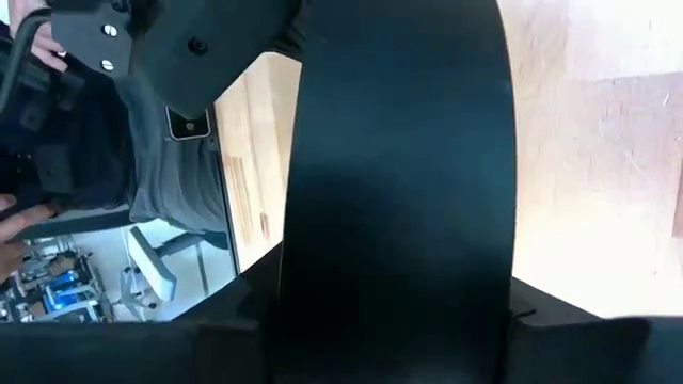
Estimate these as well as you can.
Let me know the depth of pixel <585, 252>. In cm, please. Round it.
Close to 19 centimetres.
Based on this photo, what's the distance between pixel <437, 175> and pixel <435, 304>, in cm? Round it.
Around 2 centimetres.
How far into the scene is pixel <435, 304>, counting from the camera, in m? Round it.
It's 0.06 metres away.
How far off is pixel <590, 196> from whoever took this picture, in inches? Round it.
It's 7 inches away.
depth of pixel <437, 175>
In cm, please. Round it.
It's about 6 centimetres away.
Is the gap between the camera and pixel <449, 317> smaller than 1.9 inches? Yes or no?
No
